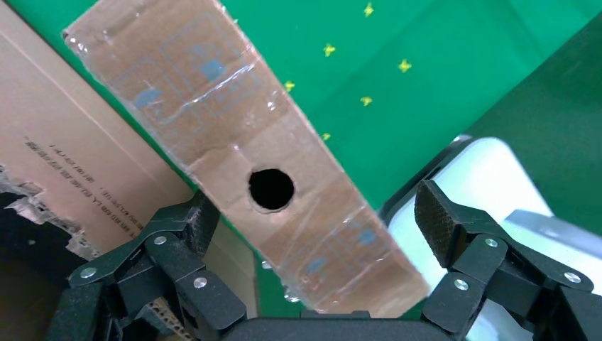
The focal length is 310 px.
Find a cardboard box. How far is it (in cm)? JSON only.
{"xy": [168, 52], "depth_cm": 11.7}
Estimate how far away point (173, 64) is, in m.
0.118
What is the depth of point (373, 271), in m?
0.152
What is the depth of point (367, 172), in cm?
40.4
